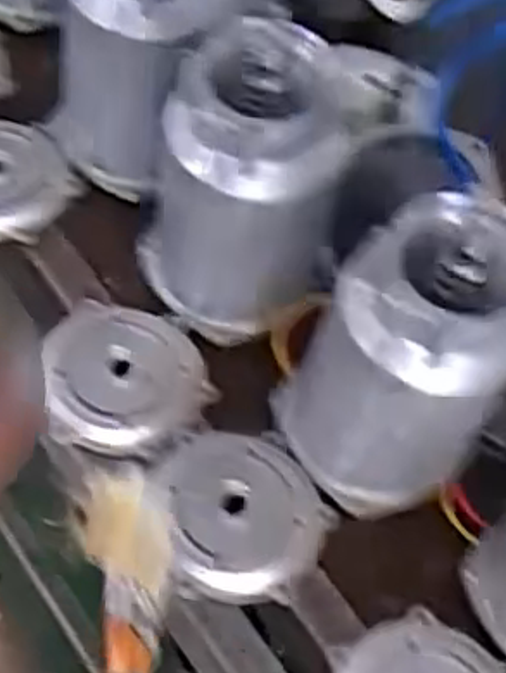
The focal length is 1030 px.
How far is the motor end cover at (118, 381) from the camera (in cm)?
78.5
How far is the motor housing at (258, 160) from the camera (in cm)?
75.4
